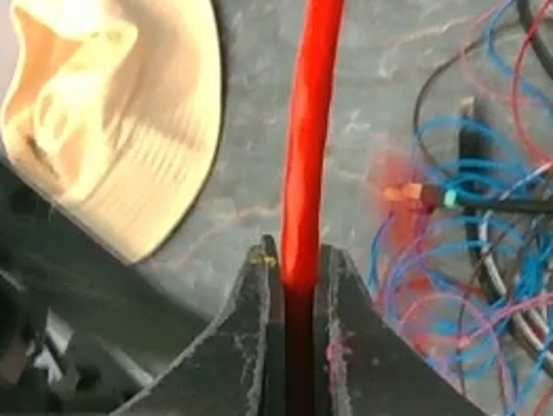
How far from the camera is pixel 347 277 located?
12.5 centimetres

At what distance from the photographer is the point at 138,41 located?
0.583m

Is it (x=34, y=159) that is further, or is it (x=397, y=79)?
(x=34, y=159)

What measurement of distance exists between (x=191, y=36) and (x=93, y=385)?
1.426 ft

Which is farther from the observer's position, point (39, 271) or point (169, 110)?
point (169, 110)

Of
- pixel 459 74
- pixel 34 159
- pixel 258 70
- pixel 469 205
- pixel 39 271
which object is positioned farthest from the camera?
pixel 34 159

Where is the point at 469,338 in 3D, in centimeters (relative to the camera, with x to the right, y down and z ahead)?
(9.3, 6.2, 39.8)

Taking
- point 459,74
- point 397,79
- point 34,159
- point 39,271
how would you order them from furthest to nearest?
point 34,159 → point 397,79 → point 459,74 → point 39,271

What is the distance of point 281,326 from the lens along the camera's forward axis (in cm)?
10.6

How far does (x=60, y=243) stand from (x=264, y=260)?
0.251 ft

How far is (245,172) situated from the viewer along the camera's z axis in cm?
54.9

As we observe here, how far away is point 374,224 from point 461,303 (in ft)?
0.249

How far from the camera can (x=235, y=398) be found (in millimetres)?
84

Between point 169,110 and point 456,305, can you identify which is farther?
point 169,110

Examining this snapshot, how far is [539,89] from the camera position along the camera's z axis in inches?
15.82

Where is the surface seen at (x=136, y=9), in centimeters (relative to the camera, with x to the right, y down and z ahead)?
(-10.5, -15.0, 61.9)

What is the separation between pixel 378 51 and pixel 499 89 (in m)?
0.092

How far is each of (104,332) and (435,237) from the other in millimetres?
256

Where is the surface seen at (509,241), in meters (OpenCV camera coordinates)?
(0.110, 0.016, 0.387)

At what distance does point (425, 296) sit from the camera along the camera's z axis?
1.383 ft

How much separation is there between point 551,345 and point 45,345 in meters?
0.238

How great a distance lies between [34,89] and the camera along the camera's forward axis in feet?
2.248

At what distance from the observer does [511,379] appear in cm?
37.9
